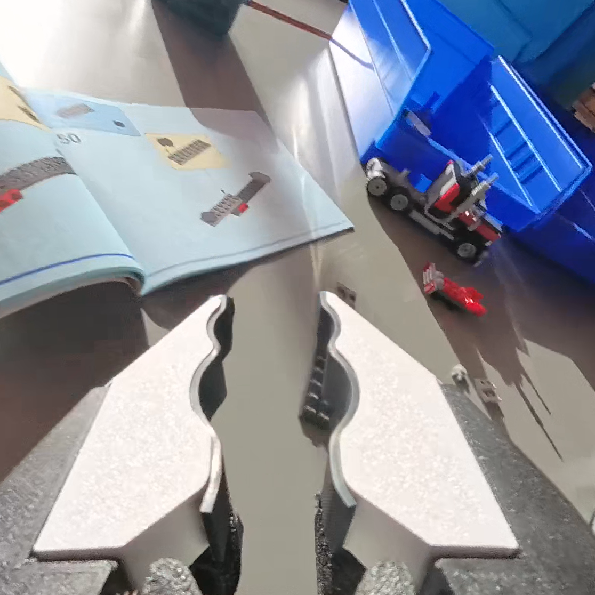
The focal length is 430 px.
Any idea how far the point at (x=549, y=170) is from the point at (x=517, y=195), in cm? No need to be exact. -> Roughly 4 centimetres in a straight line.
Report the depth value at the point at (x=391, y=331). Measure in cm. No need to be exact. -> 29 centimetres, roughly.
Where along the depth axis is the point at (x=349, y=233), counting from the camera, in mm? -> Depth: 332 millimetres.
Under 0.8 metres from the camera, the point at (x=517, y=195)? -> yep
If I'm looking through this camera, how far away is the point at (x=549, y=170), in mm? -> 474 millimetres from the camera.
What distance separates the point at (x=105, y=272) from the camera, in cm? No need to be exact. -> The depth is 16 centimetres.
